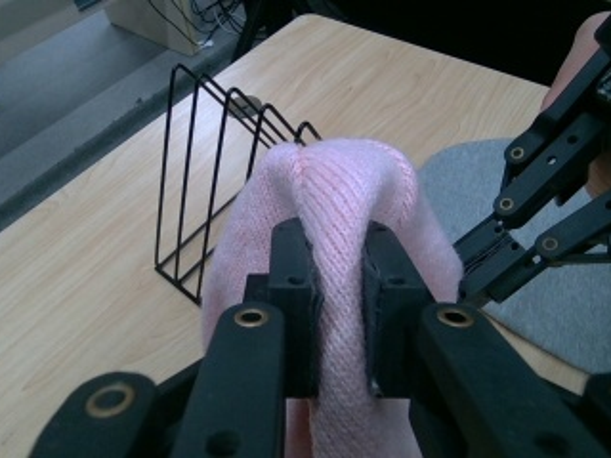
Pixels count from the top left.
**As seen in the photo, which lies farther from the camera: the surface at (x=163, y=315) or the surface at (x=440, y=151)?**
the surface at (x=440, y=151)

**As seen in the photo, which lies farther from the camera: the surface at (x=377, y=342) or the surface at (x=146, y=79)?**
the surface at (x=146, y=79)

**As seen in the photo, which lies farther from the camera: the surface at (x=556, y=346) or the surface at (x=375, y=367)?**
the surface at (x=556, y=346)

